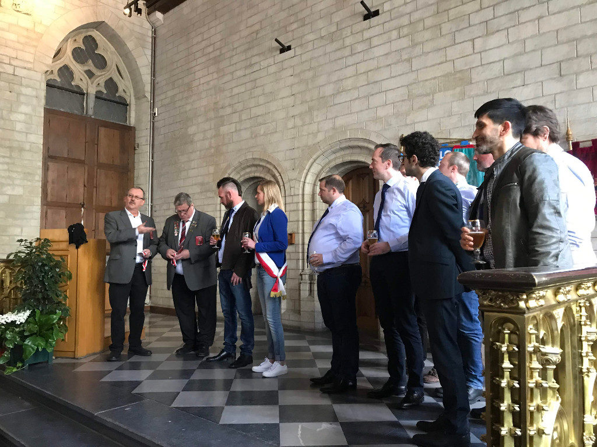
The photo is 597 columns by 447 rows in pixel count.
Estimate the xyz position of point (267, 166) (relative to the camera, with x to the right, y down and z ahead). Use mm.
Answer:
(-450, -845, 6543)

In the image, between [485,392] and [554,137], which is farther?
[554,137]

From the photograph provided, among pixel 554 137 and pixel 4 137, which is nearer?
pixel 554 137

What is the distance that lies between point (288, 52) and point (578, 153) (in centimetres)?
401

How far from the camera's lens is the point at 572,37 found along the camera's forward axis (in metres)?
4.05

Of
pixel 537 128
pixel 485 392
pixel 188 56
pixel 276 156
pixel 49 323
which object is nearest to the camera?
pixel 485 392

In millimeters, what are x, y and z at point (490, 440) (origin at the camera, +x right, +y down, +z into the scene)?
(520, 592, 1208)

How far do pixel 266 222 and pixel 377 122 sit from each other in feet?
8.23

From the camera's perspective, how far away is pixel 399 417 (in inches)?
101

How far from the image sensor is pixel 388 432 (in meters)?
2.35

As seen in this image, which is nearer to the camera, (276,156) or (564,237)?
(564,237)

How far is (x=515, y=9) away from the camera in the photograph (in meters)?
4.40

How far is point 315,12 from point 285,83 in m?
1.01

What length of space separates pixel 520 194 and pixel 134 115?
8396mm

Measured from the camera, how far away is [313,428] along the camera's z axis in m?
2.43

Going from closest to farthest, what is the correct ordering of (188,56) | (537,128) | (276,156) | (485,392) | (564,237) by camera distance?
(485,392) → (564,237) → (537,128) → (276,156) → (188,56)

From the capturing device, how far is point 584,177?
83.6 inches

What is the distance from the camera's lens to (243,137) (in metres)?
6.89

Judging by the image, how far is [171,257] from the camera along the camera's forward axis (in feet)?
13.8

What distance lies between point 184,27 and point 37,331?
20.1 feet

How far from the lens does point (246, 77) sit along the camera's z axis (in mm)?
6902

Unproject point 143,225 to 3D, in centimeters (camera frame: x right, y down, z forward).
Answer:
(-147, 2, 423)

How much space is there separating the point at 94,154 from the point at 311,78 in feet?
14.6
